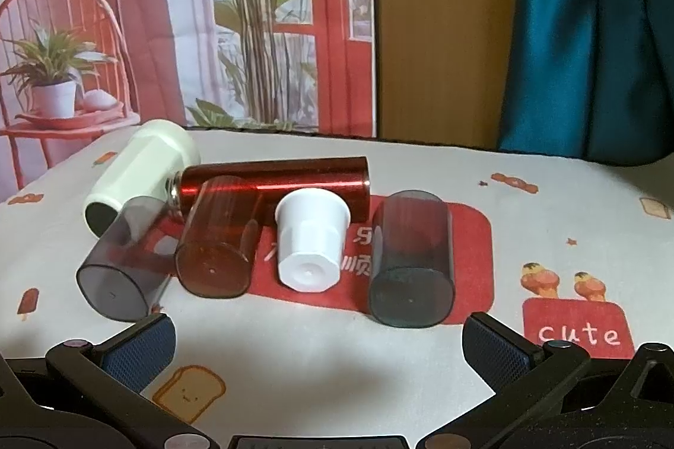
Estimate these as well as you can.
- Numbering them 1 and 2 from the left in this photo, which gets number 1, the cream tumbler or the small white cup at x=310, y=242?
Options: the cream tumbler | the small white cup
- the cream tumbler
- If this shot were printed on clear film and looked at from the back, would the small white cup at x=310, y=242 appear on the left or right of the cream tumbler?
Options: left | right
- left
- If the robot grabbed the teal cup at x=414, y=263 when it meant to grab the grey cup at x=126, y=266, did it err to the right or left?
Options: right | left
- right
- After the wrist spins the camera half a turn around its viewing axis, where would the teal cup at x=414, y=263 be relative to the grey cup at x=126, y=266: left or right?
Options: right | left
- left
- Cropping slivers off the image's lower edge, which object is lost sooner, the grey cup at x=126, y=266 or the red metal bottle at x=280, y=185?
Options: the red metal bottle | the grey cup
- the grey cup
